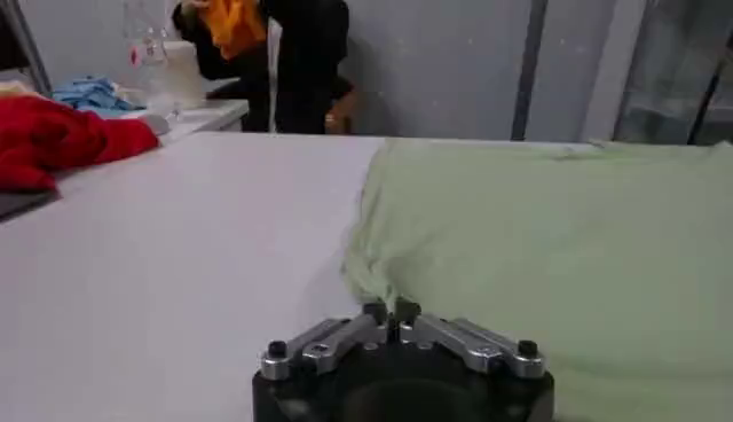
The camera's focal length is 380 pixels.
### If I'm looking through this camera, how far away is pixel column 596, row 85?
1658 millimetres

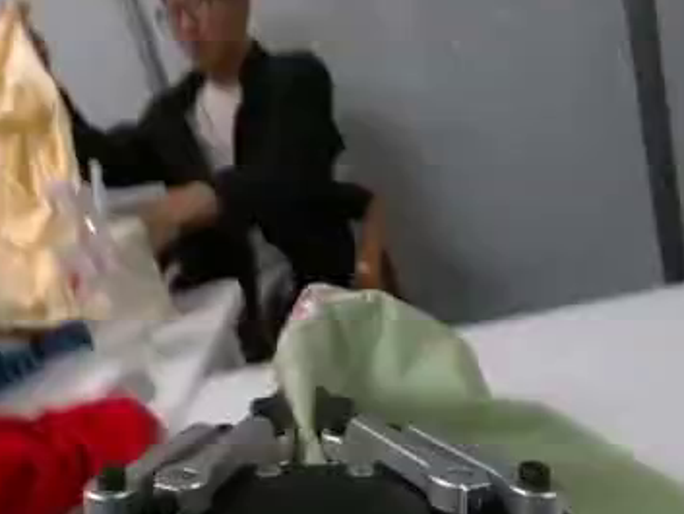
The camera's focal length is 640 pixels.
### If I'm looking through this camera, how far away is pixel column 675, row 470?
389 millimetres

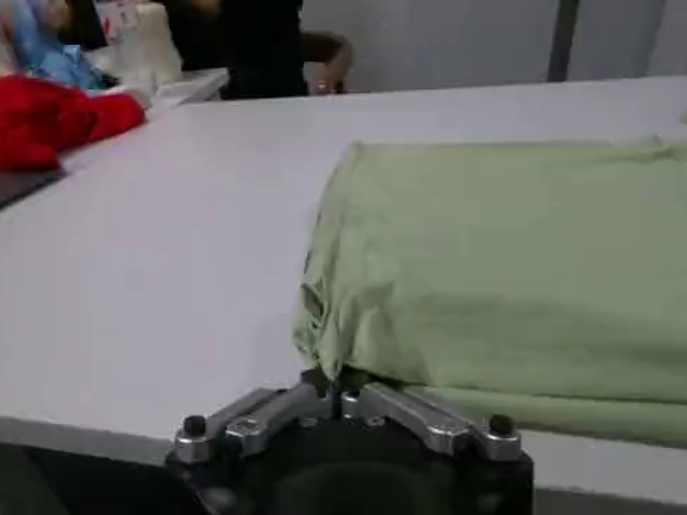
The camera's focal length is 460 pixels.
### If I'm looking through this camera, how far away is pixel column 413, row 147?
457 millimetres

